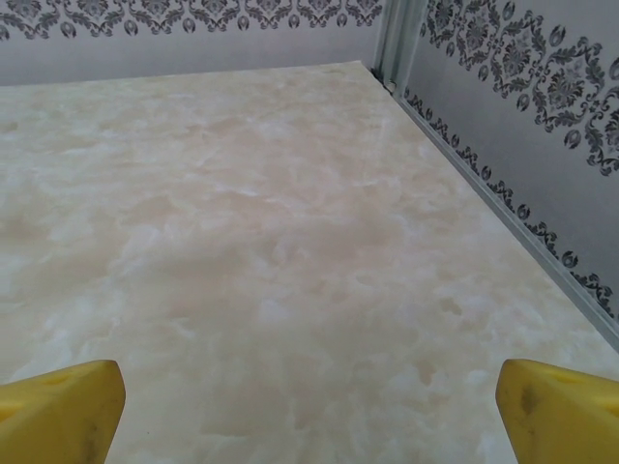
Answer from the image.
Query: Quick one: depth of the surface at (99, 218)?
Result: 10.4 in
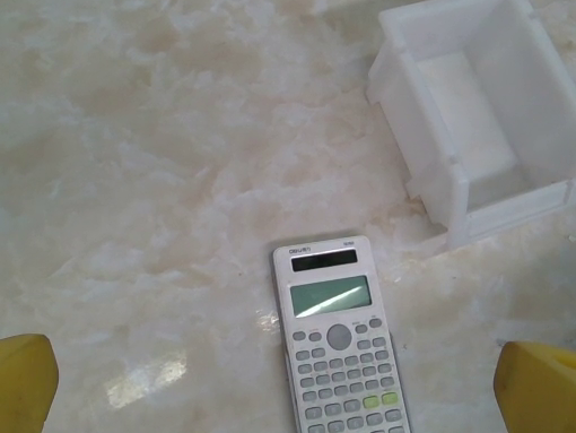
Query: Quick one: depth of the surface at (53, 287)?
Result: 13.1 in
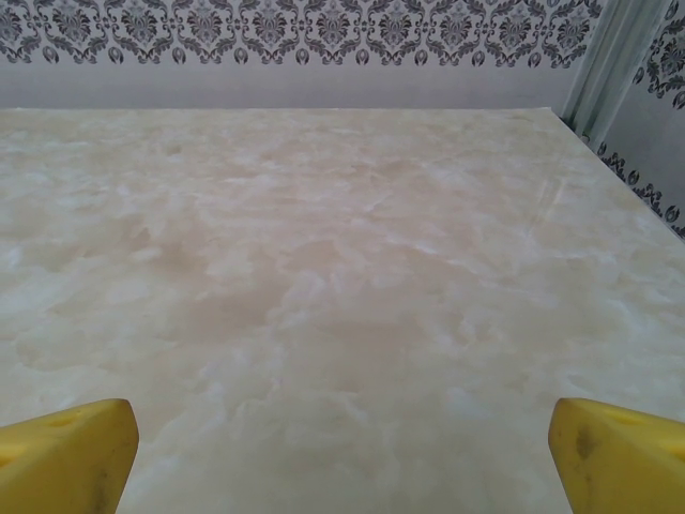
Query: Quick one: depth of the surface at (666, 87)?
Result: 14.9 in
